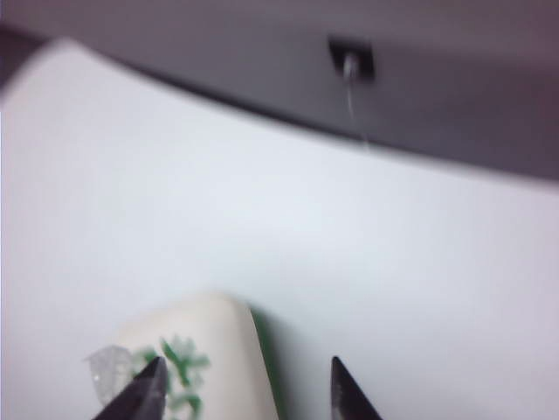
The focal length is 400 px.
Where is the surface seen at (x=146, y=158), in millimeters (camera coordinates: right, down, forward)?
(-132, -48, 380)

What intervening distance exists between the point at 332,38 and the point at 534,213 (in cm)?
58.0

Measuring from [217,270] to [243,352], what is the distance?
0.098 m

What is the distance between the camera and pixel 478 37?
1.842 ft

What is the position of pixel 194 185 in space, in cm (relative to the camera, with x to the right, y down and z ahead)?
(-7.9, -2.1, 34.7)

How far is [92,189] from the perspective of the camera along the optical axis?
0.383 metres

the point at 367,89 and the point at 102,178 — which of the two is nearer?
the point at 102,178

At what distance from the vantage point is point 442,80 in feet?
2.208

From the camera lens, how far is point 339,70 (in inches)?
31.30

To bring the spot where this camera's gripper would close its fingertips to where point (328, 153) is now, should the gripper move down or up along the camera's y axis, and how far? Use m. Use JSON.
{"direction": "up", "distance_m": 0.081}

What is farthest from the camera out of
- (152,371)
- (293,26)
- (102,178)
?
(293,26)

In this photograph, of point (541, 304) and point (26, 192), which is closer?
point (541, 304)

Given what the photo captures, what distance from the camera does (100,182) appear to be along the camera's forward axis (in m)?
0.384

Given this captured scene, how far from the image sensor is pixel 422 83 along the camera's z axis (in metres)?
0.703

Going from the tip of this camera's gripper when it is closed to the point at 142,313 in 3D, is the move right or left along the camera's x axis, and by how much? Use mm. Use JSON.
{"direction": "left", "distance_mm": 99}

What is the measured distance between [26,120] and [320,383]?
441mm

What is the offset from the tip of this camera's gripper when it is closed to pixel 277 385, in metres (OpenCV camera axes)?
(0.004, 0.074, 0.155)

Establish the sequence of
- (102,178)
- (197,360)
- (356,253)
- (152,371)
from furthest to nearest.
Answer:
1. (102,178)
2. (356,253)
3. (197,360)
4. (152,371)

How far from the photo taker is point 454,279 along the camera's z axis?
0.245 metres

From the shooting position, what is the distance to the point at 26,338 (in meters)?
0.329

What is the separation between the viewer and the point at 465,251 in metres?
0.250

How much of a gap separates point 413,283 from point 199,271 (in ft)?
0.513

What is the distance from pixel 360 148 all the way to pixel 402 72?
468mm

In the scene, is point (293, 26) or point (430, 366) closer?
point (430, 366)

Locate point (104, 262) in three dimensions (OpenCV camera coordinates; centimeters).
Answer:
(-15.3, 4.5, 33.9)

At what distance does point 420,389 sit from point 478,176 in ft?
0.465

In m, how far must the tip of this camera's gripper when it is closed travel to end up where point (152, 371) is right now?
0.022
